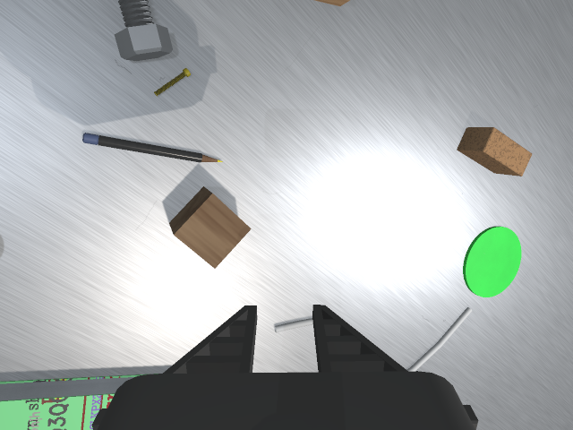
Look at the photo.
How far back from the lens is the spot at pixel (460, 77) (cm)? about 39.4 cm
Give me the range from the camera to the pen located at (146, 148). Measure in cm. about 29.6 cm
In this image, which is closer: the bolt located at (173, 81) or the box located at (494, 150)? the bolt
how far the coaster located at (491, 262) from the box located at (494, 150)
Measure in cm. about 14.1 cm
